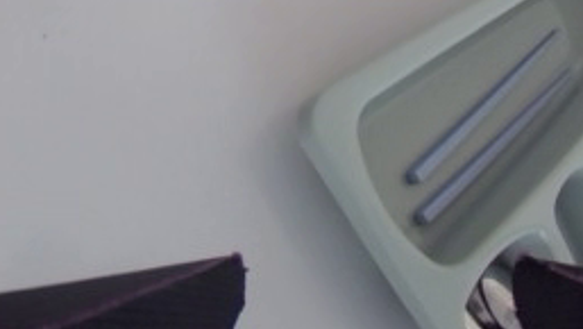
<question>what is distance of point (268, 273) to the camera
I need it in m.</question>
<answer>Depth: 0.189 meters.</answer>
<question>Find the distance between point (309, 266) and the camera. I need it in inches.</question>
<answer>About 7.7 inches from the camera.</answer>
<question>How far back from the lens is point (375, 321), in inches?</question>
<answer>The depth is 8.1 inches.</answer>
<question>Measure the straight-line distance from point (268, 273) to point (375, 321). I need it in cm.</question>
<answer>It comes to 5.2 centimeters.</answer>
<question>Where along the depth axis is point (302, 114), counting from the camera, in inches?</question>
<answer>Looks like 7.0 inches.</answer>
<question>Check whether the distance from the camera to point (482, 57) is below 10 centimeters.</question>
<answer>no</answer>
